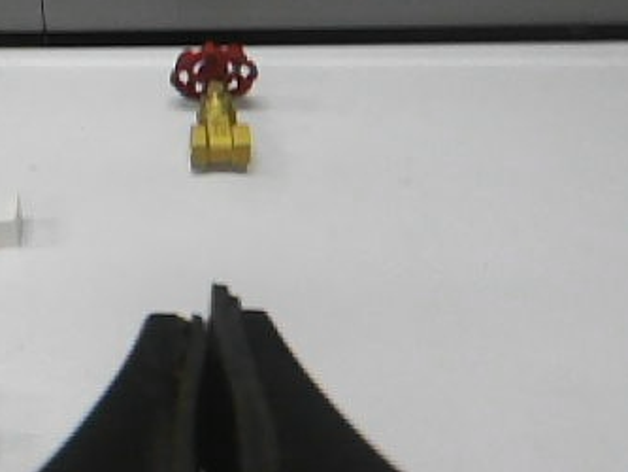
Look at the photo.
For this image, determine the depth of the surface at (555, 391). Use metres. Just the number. 0.444
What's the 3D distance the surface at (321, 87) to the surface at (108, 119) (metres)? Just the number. 0.137
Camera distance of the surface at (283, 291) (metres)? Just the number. 0.471
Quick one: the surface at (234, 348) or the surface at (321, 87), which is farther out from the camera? surface at (321, 87)
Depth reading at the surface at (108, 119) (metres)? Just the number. 0.550
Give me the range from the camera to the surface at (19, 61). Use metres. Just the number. 0.583
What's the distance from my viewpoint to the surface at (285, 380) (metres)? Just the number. 0.104
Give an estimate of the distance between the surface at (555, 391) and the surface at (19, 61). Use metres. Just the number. 0.378
